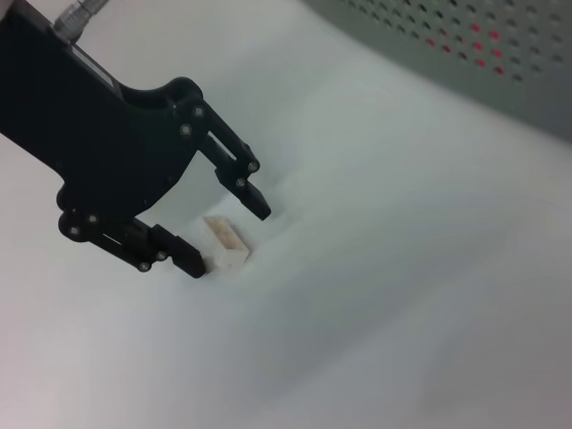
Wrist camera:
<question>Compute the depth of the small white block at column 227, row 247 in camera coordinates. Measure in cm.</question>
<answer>33.1 cm.</answer>
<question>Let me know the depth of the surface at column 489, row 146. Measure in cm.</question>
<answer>30.5 cm.</answer>
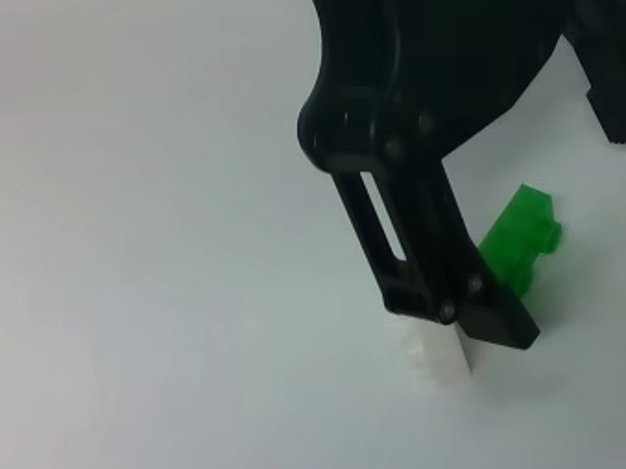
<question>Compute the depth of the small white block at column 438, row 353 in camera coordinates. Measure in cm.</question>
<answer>29.2 cm.</answer>
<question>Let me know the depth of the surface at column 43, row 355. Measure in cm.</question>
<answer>33.4 cm.</answer>
